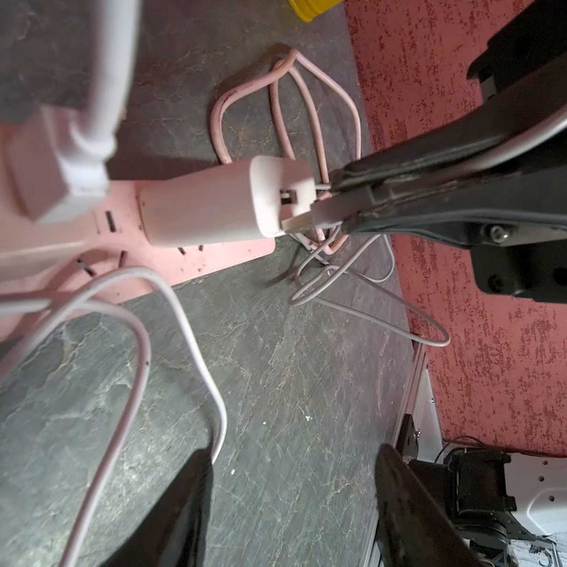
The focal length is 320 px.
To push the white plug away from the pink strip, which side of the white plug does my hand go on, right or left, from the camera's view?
left
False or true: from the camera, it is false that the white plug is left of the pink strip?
true
